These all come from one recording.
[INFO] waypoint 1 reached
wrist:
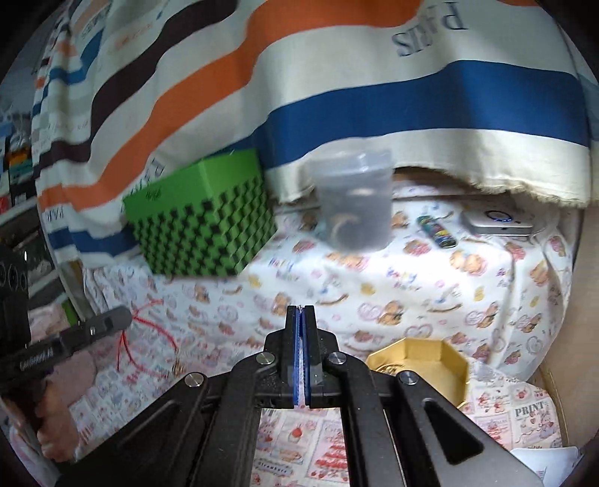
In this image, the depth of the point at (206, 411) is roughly 5.6 cm.
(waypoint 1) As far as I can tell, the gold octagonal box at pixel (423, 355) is 23.3 cm from the camera.
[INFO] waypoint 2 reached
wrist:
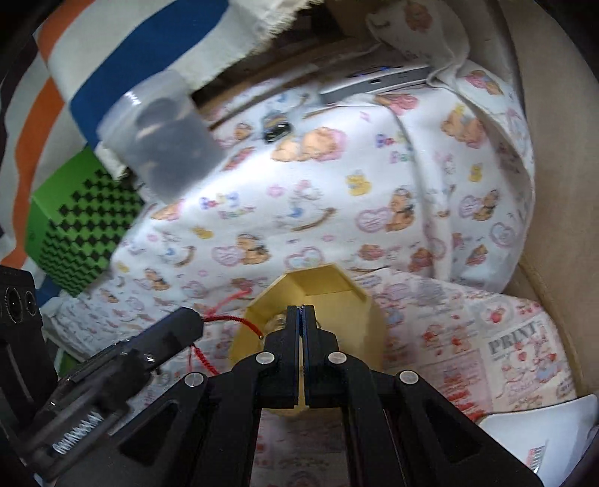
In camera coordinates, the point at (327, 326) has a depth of 18.8 cm.
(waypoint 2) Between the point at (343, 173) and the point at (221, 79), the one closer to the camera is the point at (343, 173).
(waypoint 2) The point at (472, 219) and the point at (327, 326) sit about 16.9 cm from each other.
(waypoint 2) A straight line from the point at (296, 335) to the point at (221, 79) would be 32.0 cm long.
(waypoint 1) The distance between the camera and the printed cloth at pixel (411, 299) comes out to 22.2 cm.
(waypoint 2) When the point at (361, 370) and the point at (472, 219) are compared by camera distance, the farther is the point at (472, 219).
